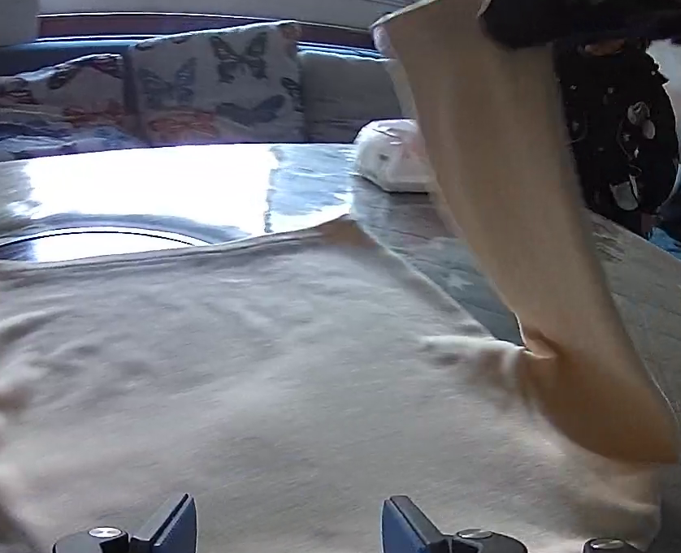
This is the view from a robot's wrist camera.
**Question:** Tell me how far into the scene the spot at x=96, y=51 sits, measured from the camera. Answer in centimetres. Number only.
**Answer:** 177.2

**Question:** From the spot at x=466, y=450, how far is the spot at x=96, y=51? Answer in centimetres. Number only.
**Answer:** 192.2

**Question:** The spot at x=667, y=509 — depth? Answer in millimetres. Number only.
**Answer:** 238

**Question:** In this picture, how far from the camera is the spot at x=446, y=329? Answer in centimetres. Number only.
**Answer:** 34.7

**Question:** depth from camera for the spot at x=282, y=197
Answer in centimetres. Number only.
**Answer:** 54.9

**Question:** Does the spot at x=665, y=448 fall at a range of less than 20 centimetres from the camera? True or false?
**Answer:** False

